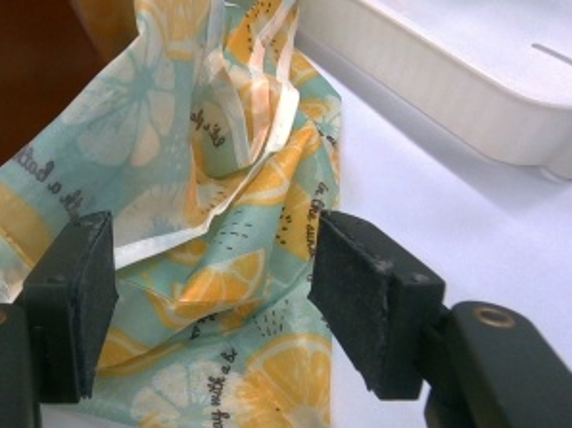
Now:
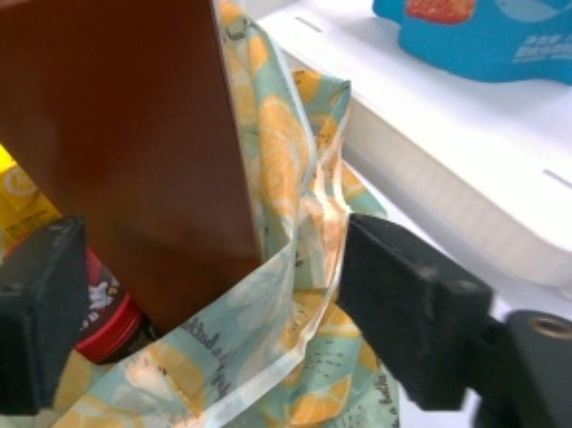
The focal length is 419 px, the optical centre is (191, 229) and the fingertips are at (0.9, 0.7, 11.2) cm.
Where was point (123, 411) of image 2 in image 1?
out of view
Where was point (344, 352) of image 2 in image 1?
[255, 222]
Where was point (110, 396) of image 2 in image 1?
out of view
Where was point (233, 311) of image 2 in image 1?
[69, 131]
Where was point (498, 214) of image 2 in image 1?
[464, 74]
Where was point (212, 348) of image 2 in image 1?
[46, 181]
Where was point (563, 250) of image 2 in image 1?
[539, 105]
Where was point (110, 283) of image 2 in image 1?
out of view
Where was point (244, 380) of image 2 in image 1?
[117, 245]
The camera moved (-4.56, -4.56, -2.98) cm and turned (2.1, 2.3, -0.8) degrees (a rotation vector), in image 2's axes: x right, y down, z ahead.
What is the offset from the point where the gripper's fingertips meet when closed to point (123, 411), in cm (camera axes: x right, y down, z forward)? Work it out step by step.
Same point in image 1: out of view, so can't triangulate
Depth by eye ≈ 13.4 cm
Right of the camera = (x - centre x) × depth / focal length = (123 - 191) × 13.4 / 419 = -2.2 cm
Down from the camera = (y - centre y) × depth / focal length = (411 - 229) × 13.4 / 419 = 5.8 cm
From the fingertips = (right, down, depth) - fingertips = (-2.2, 5.8, 13.4) - (0.9, 0.7, 11.2) = (-3.1, 5.1, 2.2) cm
Between the fingers? no
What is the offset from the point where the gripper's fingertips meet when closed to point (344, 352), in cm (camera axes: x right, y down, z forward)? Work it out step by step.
Same point in image 1: (255, 222)
Lens distortion: small
Without the rotation = (255, 222) rotated by (-2.1, -2.3, 0.8) degrees = (238, 238)
Shift in y = 238 - 352 = -114 px
Pixels from centre = 238 - 229 = 9 px
Depth = (focal length × move down - pixels from centre × move ahead) / shift = (419 × (-4.56) - 9 × (-2.98)) / (-114) = (-1910.64 - (-26.82)) / (-114) = -1883.82 / (-114) = 16.5 cm
Right of the camera = (x - centre x) × depth / focal length = (344 - 191) × 16.5 / 419 = 6.0 cm
Down from the camera = (y - centre y) × depth / focal length = (352 - 229) × 16.5 / 419 = 4.8 cm
From the fingertips = (right, down, depth) - fingertips = (6.0, 4.8, 16.5) - (0.9, 0.7, 11.2) = (5.1, 4.1, 5.3) cm
Between the fingers? no
